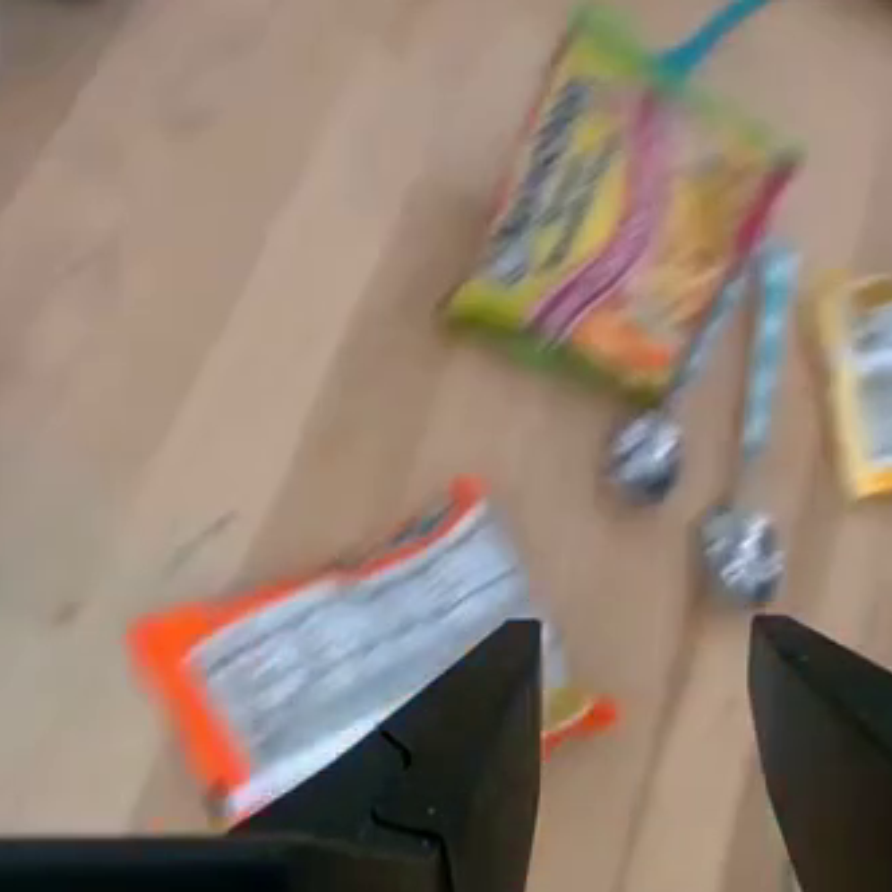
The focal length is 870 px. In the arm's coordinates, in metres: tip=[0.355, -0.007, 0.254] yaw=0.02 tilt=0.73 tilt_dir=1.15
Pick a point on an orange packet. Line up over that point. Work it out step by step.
Orange packet: pixel (337, 654)
Spot straight below the gripper: (350, 726)
Offset right in the picture ≈ -0.011 m
Offset up in the picture ≈ 0.023 m
Picture right, in the arm's axes = (cos(yaw), sin(yaw)) = (cos(0.02), sin(0.02)) = (1.000, 0.020)
Picture up, in the arm's axes = (-sin(yaw), cos(yaw)) = (-0.020, 1.000)
Move = offset right × picture right + offset up × picture up = -0.011 × (1.000, 0.020) + 0.023 × (-0.020, 1.000) = (-0.011, 0.023) m
New position = tip + move = (0.355, -0.007) + (-0.011, 0.023) = (0.344, 0.016) m
Length of the move = √((-0.011)² + 0.023²) = 0.025 m
Lined up before the move (within 0.02 m)? 0.025 ≥ 0.02, so no
